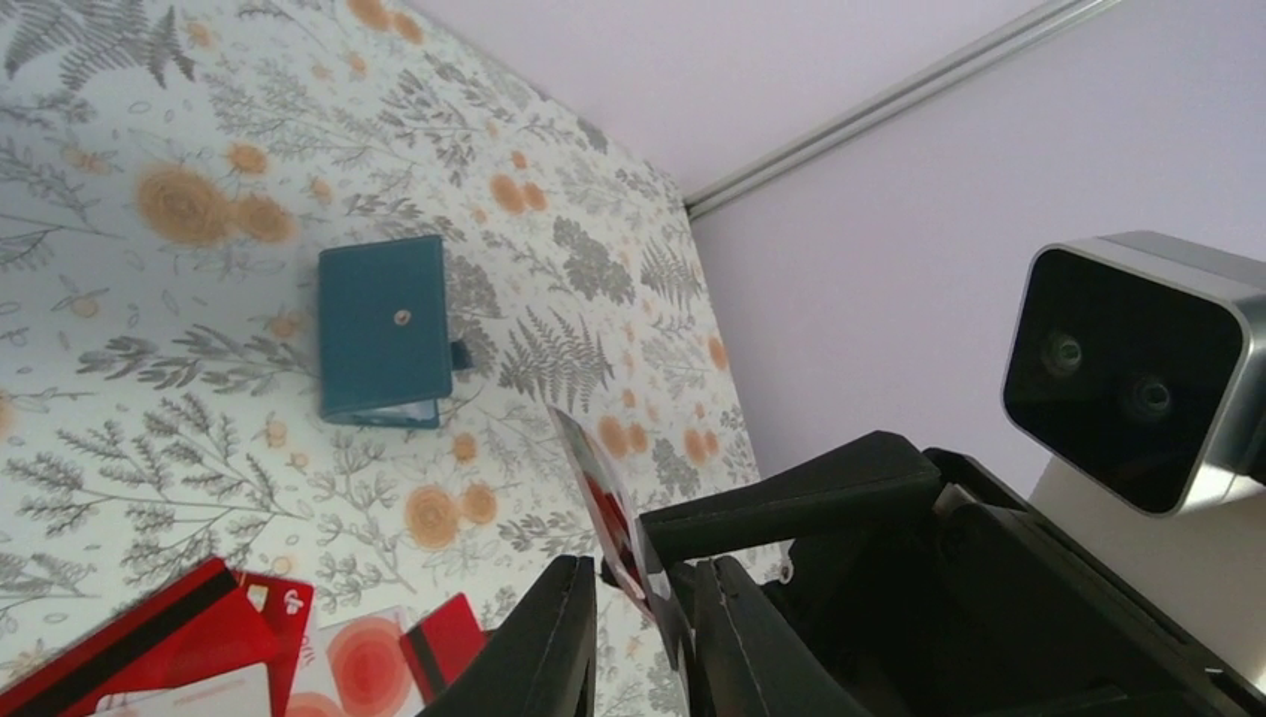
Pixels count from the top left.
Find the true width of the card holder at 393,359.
74 mm
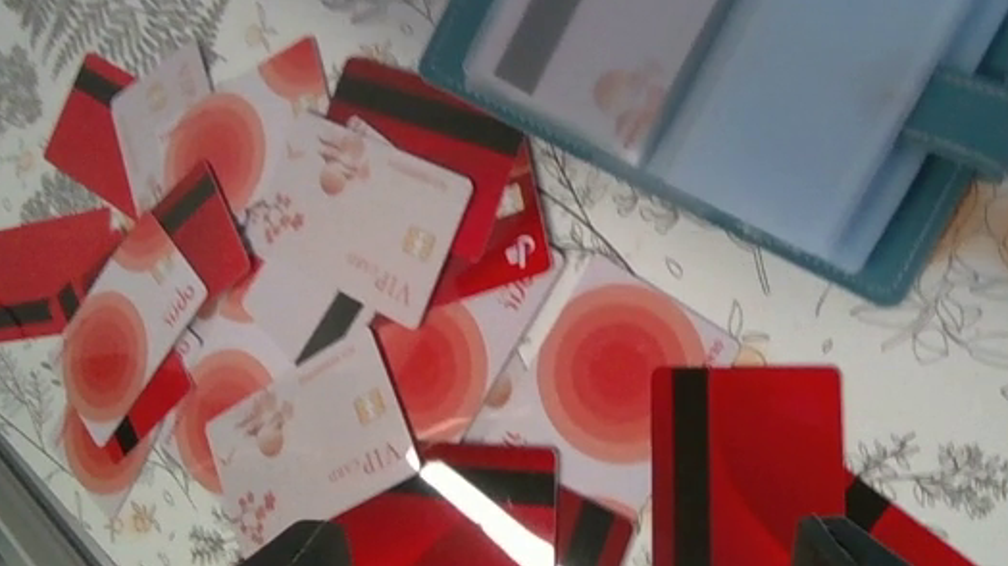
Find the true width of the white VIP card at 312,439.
54 mm
